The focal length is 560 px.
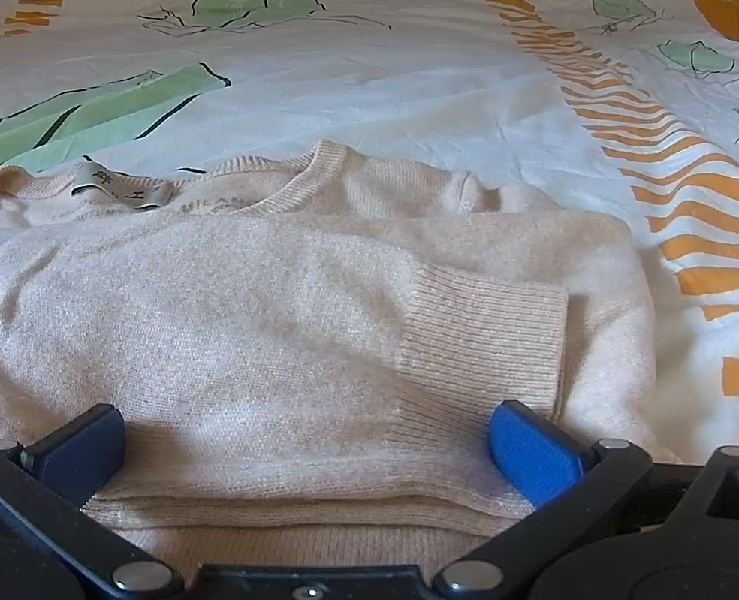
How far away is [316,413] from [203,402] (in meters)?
0.029

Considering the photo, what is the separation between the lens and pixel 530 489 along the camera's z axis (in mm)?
107

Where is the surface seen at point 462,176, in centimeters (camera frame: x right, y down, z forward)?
(4.3, -5.6, 25.0)

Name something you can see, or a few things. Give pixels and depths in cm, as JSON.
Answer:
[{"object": "beige knit sweater", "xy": [184, 308], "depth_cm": 16.1}, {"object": "white duvet", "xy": [379, 76], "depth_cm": 42.3}, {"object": "ribbed cuff", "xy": [484, 332], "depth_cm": 15.9}]

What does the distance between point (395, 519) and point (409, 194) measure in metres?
0.154

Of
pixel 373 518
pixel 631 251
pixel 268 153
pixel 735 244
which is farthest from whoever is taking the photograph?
pixel 268 153

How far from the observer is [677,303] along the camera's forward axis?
18.5 centimetres

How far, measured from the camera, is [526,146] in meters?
0.318

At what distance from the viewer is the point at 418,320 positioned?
16.3 centimetres

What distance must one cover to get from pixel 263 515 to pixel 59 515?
5.6cm

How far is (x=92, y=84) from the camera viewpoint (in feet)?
1.558

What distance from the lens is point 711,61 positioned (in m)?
0.599

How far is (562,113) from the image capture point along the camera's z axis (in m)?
0.379

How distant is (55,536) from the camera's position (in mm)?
59

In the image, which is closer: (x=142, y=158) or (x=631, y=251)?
(x=631, y=251)

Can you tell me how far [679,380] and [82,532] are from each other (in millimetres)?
159

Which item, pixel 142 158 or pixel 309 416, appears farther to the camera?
pixel 142 158

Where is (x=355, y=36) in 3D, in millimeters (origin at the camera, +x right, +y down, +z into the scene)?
(-11, -291, 573)
